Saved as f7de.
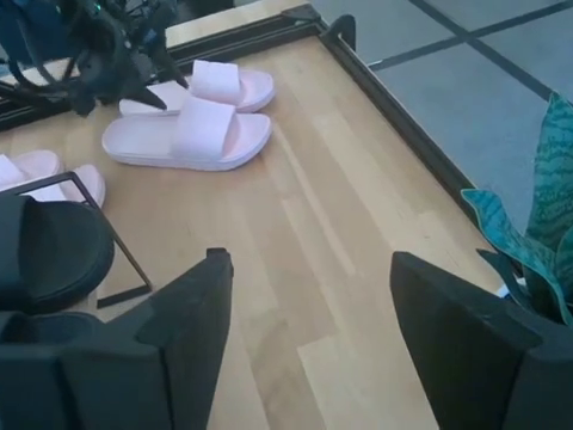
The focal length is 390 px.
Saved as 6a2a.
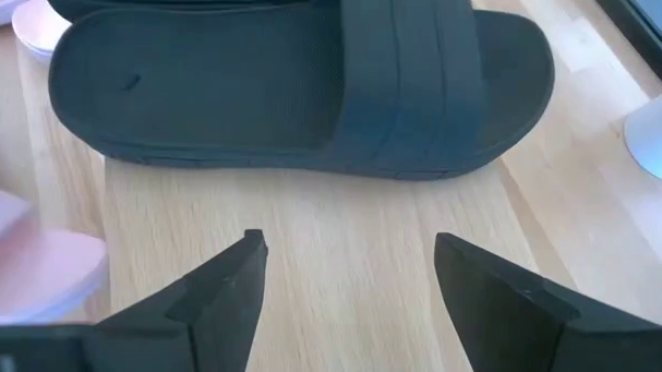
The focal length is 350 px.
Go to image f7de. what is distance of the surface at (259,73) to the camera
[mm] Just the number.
640

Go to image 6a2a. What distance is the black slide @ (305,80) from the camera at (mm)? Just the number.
175

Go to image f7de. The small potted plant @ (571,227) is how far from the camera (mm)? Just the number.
236

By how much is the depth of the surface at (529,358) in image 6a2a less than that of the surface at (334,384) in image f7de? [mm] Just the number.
298

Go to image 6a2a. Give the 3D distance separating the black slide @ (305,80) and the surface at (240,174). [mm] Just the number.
56

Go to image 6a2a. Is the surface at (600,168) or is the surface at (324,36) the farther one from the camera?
surface at (600,168)

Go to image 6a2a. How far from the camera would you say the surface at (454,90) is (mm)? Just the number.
148

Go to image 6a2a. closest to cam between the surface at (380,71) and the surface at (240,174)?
surface at (380,71)

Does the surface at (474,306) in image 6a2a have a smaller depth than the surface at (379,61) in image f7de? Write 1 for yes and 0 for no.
1

